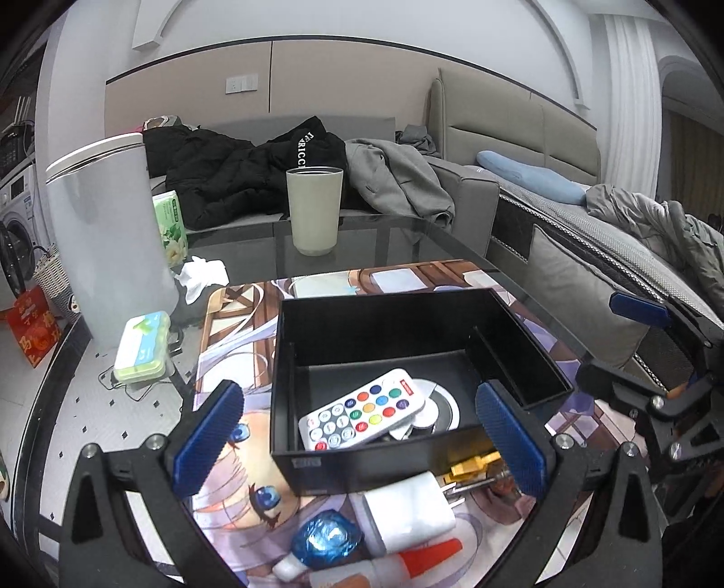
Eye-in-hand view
Euclidean the green case seen at (x=143, y=346)–the printed mat seen at (x=235, y=362): 9 centimeters
distance camera to pixel (x=274, y=244): 46 centimeters
nearer item, the pale cup seen at (x=315, y=208) vs the black open box seen at (x=407, y=312): the black open box
